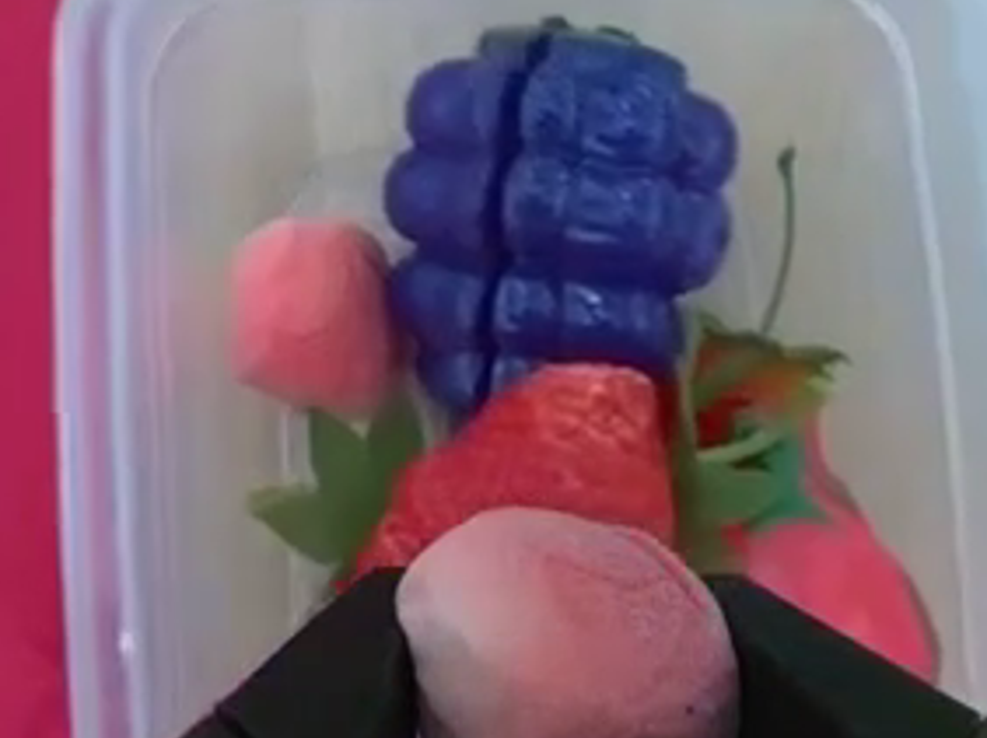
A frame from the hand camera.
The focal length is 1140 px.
<question>If this photo were rotated 180 degrees, which side of the small pink fruit at x=313, y=313 would the pinkish-red toy ball be on: left or right? Return JSON.</question>
<answer>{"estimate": "left"}</answer>
<question>To push the pinkish-red toy ball away from the small pink fruit at x=313, y=313, should I put my hand on the left or right side of the pinkish-red toy ball, as seen from the camera? Return JSON.</question>
<answer>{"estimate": "left"}</answer>
